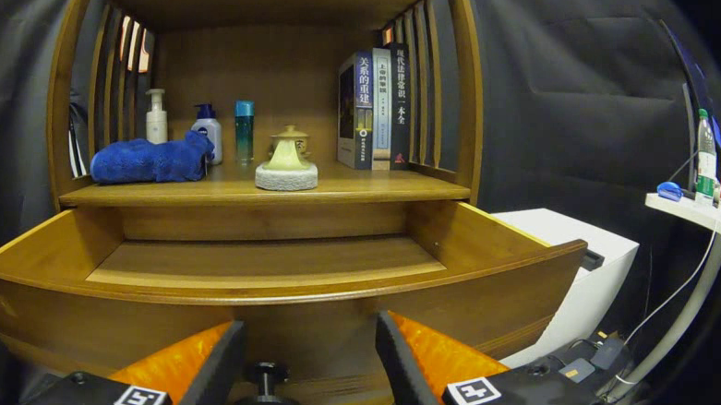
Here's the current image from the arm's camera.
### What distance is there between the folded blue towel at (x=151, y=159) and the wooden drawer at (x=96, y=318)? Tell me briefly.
About 311 millimetres.

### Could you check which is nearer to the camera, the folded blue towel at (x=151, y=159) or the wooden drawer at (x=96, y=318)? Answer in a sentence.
It's the wooden drawer.

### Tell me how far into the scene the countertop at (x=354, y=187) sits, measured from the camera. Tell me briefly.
381 millimetres, roughly.

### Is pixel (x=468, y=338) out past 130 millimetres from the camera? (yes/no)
Yes

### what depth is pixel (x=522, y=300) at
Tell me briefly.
184 millimetres from the camera.

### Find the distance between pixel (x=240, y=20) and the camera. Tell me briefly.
Roughly 520 millimetres.

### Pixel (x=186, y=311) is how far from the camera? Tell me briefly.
Maybe 116 millimetres.

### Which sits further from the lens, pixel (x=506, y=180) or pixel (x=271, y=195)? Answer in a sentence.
The more distant is pixel (x=506, y=180).

